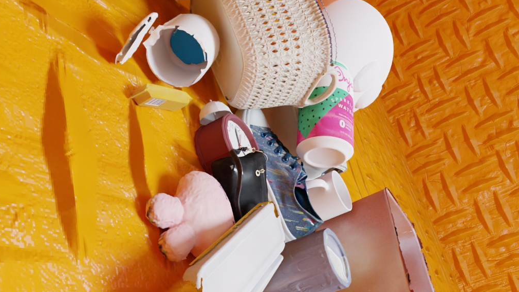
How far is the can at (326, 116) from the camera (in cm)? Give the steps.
Opposite edges: (336, 62), (335, 167)
Actual span ≈ 16.9 cm
Span in pixels = √((336 − 335)² + (167 − 62)²) = 105 px
Focal length ≈ 470 px
Distance = focal length × actual span ÷ span in pixels = 470 × 16.9 ÷ 105 = 75.6 cm
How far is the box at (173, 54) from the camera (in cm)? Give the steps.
Opposite edges: (133, 29), (213, 62)
Actual span ≈ 10.5 cm
Span in pixels = √((213 − 133)² + (62 − 29)²) = 87 px
Distance = focal length × actual span ÷ span in pixels = 470 × 10.5 ÷ 87 = 56.7 cm
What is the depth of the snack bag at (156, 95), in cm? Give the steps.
Opposite edges: (134, 93), (190, 101)
Actual span ≈ 6.7 cm
Span in pixels = √((190 − 134)² + (101 − 93)²) = 57 px
Distance = focal length × actual span ÷ span in pixels = 470 × 6.7 ÷ 57 = 55.2 cm
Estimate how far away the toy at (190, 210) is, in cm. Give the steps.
Opposite edges: (158, 244), (227, 197)
Actual span ≈ 8.7 cm
Span in pixels = √((227 − 158)² + (244 − 197)²) = 83 px
Distance = focal length × actual span ÷ span in pixels = 470 × 8.7 ÷ 83 = 49.3 cm
